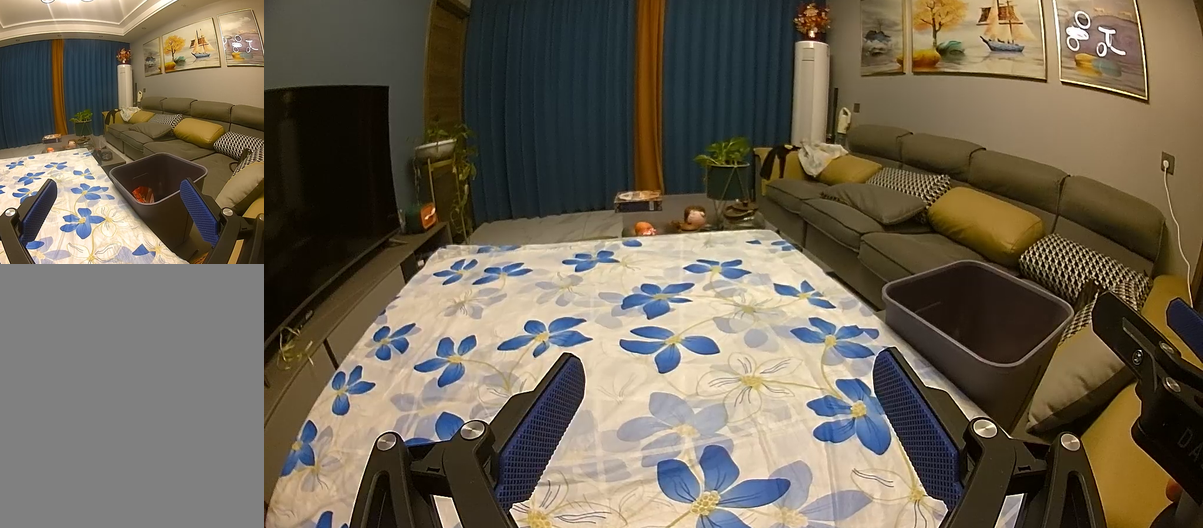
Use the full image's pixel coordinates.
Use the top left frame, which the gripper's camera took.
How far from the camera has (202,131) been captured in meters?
1.572

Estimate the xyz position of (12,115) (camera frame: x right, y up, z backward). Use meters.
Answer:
(-2.587, 0.397, -2.515)

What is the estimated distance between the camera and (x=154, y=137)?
1864 mm

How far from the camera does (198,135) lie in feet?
5.221

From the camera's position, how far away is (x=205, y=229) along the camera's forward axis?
0.068m

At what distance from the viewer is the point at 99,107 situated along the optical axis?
11.512 feet

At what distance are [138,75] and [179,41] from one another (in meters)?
1.488

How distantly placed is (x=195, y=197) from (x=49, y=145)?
181.0cm

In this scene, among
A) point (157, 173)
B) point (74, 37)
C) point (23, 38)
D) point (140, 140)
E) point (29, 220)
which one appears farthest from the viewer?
point (74, 37)

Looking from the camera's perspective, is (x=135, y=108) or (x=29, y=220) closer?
(x=29, y=220)

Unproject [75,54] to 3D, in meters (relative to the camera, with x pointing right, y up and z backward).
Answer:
(-1.254, 1.825, -2.981)

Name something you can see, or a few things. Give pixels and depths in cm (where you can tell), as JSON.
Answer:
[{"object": "dark grey bin", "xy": [167, 187], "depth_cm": 53.0}, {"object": "orange-red wrapper", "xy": [143, 195]}, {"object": "grey sofa", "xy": [183, 151], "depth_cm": 144.5}]

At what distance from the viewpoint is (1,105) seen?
7.668 ft

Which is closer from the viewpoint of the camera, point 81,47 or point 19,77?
point 19,77

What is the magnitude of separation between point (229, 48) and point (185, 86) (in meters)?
1.022

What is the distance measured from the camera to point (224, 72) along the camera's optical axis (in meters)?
1.608

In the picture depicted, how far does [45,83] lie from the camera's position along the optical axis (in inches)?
109.79

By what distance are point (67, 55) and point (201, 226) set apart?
3.685m
